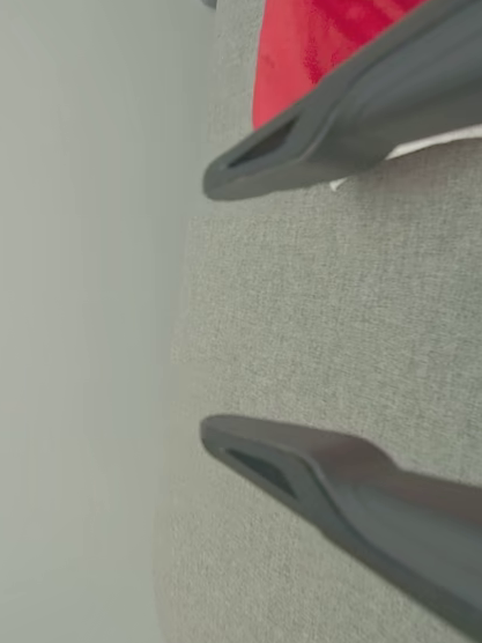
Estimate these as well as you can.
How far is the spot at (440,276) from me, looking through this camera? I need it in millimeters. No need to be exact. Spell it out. two hundred twenty-three millimetres
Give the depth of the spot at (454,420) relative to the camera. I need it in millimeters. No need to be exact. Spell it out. two hundred eighteen millimetres
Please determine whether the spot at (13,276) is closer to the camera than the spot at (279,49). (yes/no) no
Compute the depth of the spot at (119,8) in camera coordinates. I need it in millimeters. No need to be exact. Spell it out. six hundred thirteen millimetres
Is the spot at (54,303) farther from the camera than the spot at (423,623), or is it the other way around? the spot at (54,303)
